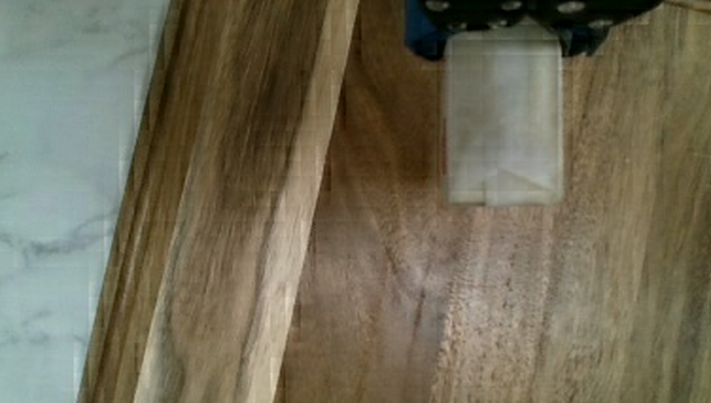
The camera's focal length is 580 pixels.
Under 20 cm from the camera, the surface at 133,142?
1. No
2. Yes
1.
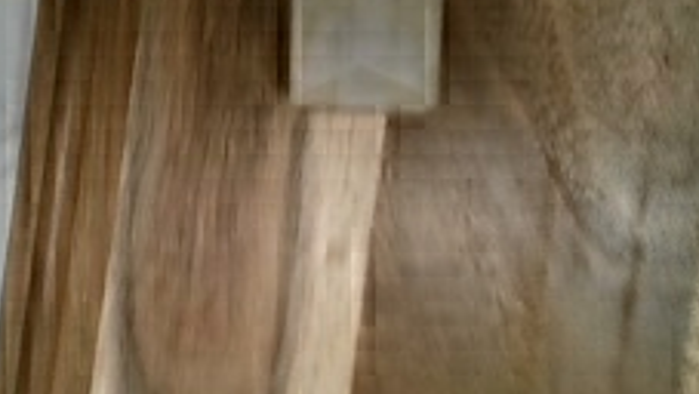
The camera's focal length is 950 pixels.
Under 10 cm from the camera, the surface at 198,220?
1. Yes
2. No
2.
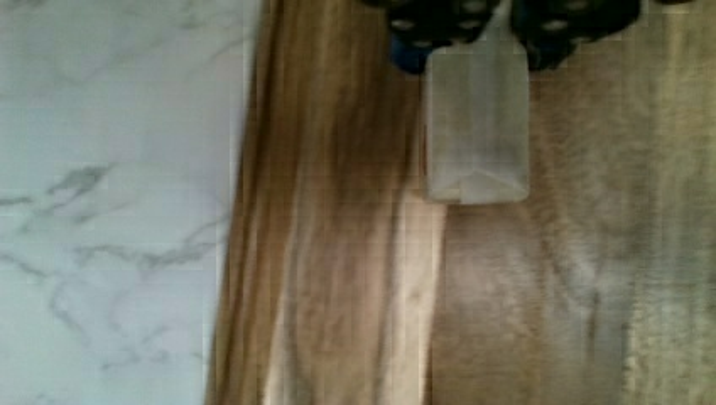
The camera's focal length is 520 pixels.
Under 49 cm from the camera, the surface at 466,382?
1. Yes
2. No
1.
